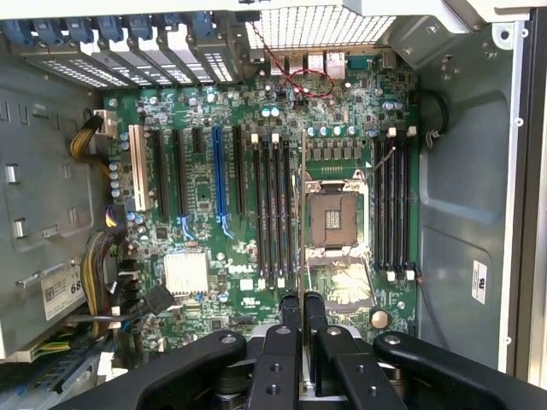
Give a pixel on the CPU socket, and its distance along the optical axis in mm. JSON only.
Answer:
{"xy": [332, 210], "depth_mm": 354}

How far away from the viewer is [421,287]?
35.3 centimetres

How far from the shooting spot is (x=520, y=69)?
0.639ft

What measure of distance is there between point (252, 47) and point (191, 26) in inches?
3.22

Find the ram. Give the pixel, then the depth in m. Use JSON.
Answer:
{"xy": [285, 205], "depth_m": 0.353}

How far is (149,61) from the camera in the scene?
263 millimetres

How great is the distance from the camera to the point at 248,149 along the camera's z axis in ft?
1.140

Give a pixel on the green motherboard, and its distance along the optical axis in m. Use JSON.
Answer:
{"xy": [205, 222], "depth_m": 0.358}

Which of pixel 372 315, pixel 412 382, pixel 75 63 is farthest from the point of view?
pixel 372 315

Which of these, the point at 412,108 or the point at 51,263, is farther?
the point at 412,108

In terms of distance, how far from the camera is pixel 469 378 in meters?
0.081

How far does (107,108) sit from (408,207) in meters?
0.329

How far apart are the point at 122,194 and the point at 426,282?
1.078 feet

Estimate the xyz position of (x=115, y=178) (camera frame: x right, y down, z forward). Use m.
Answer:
(-0.162, -0.031, 0.344)

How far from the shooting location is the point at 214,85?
0.341m

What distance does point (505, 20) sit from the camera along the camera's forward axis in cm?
19.3

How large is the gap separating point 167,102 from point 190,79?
0.040m

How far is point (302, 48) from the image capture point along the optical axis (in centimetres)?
30.1

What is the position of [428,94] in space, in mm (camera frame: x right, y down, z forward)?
(148, -109, 317)

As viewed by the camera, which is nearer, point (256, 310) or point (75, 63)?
point (75, 63)
